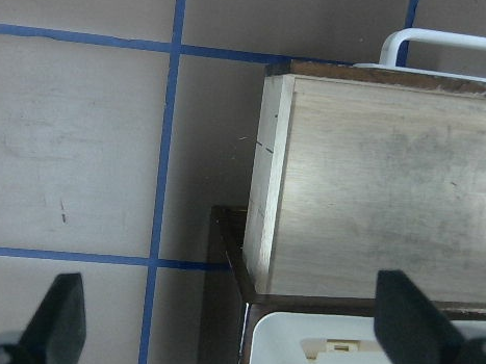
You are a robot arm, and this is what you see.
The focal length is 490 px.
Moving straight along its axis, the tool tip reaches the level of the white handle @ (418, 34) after 22.5 centimeters.
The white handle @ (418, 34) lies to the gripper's right.
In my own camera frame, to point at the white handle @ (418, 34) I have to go up.
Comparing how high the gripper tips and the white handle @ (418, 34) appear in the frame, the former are lower.
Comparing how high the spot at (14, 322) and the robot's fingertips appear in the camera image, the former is lower.
